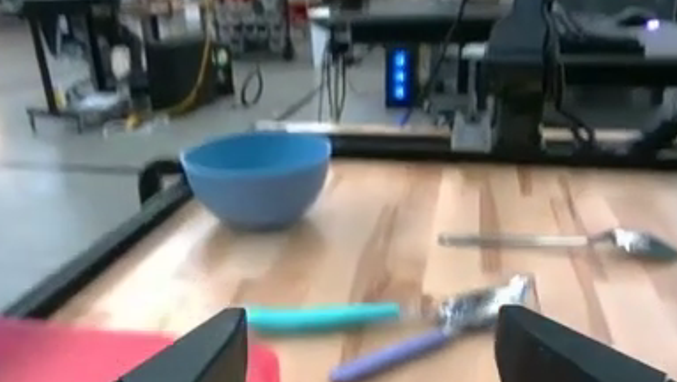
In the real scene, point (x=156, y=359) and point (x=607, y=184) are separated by 0.67 meters, point to point.
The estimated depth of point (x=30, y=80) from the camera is 5.05 meters.
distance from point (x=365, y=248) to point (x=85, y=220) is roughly 2.35 meters
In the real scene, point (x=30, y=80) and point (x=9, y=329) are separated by 5.50 meters, point to point.
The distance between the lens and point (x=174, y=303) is 0.44 meters.
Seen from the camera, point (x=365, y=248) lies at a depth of 0.53 meters.
